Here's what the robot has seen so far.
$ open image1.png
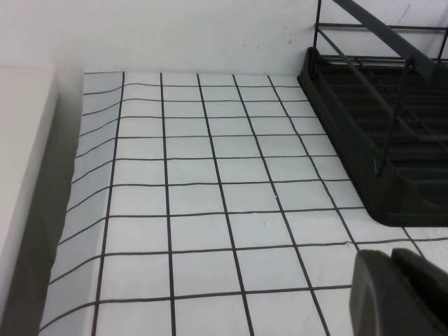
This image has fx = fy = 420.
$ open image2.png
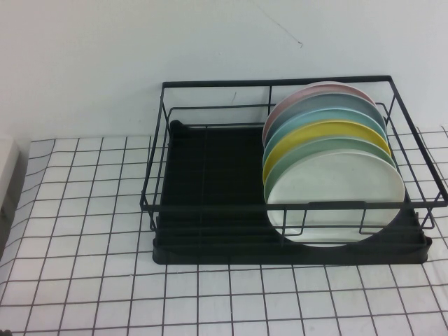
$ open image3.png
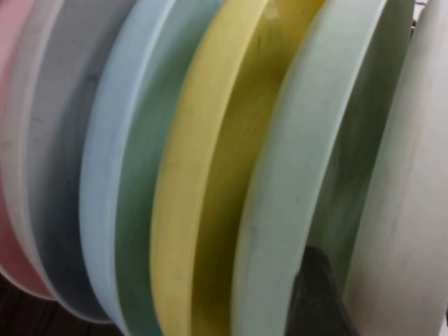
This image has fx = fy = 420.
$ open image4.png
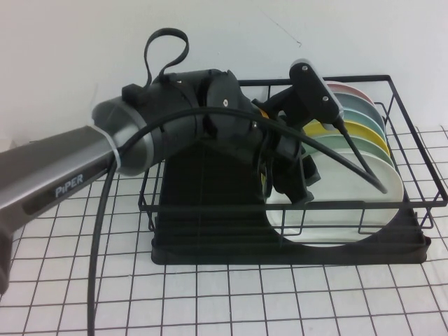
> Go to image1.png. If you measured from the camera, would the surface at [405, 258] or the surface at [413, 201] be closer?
surface at [405, 258]
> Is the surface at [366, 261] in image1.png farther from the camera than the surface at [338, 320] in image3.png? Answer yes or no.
yes
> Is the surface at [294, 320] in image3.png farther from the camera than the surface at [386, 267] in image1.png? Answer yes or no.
no
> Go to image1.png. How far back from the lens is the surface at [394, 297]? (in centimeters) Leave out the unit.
8.7
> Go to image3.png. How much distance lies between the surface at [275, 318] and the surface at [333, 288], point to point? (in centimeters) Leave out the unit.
1.7
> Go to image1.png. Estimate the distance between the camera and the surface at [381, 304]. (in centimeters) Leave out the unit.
8.5
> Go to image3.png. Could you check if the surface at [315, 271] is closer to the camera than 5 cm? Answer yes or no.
no
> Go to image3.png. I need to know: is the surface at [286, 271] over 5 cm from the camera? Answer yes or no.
yes
